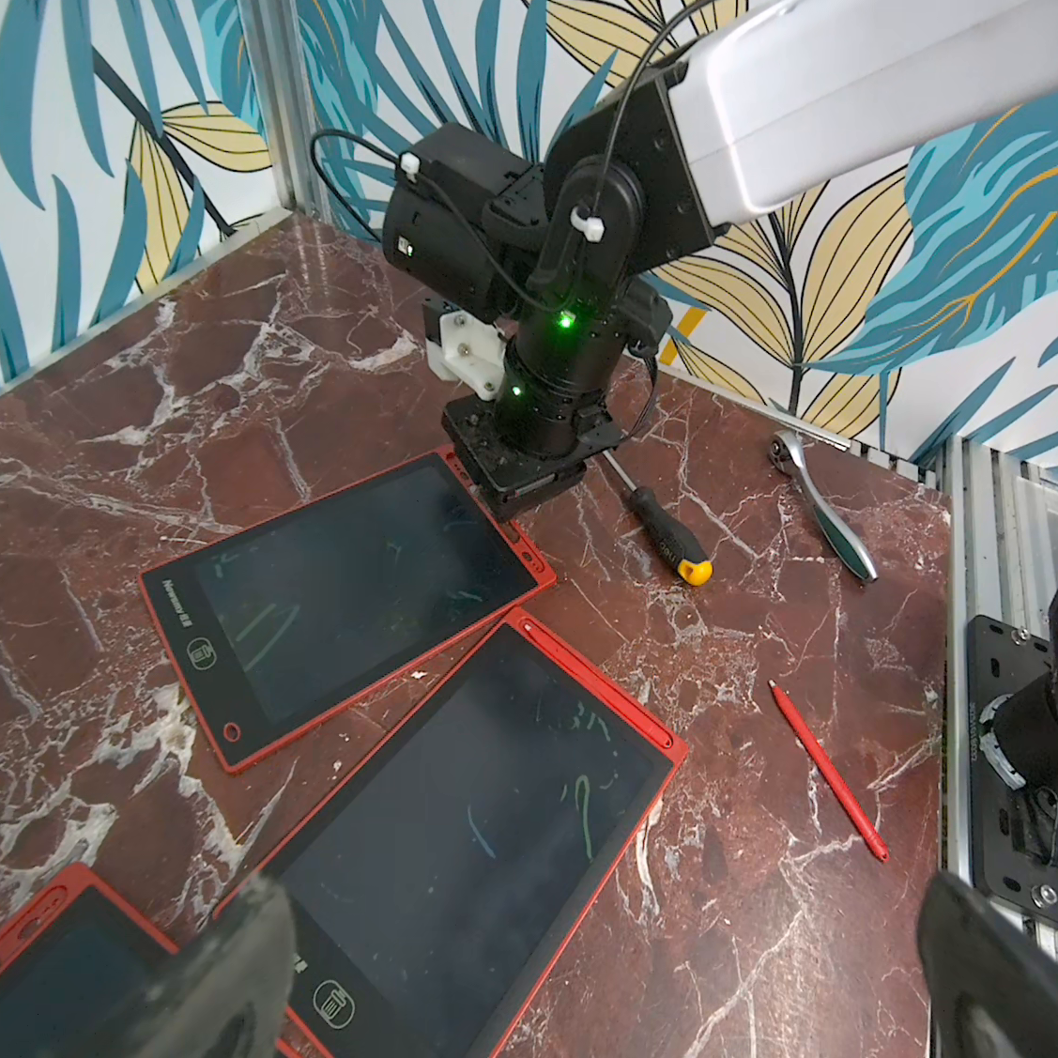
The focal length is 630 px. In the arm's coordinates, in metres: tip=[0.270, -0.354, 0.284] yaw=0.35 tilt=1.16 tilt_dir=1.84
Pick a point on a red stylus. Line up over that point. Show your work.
Red stylus: pixel (815, 750)
Where the gripper would land: (499, 1033)
Offset right in the picture ≈ 0.191 m
Offset up in the picture ≈ 0.140 m
Picture right, in the arm's axes = (cos(yaw), sin(yaw)) = (cos(0.35), sin(0.35)) = (0.939, 0.343)
Picture up, in the arm's axes = (-sin(yaw), cos(yaw)) = (-0.343, 0.939)
Move = offset right × picture right + offset up × picture up = 0.191 × (0.939, 0.343) + 0.140 × (-0.343, 0.939) = (0.131, 0.197) m
New position = tip + move = (0.270, -0.354) + (0.131, 0.197) = (0.401, -0.157) m
Distance to move = √(0.131² + 0.197²) = 0.237 m
Lined up before moving (within 0.02 m)? 0.237 ≥ 0.02, so no
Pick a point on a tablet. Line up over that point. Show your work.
Tablet: pixel (327, 598)
Where the gripper would land: (499, 1033)
Offset right in the picture ≈ -0.132 m
Offset up in the picture ≈ 0.212 m
Picture right, in the arm's axes = (cos(yaw), sin(yaw)) = (cos(0.35), sin(0.35)) = (0.939, 0.343)
Picture up, in the arm's axes = (-sin(yaw), cos(yaw)) = (-0.343, 0.939)
Move = offset right × picture right + offset up × picture up = -0.132 × (0.939, 0.343) + 0.212 × (-0.343, 0.939) = (-0.197, 0.154) m
New position = tip + move = (0.270, -0.354) + (-0.197, 0.154) = (0.073, -0.200) m
Distance to move = √((-0.197)² + 0.154²) = 0.250 m
Lined up before moving (within 0.02 m)? 0.250 ≥ 0.02, so no
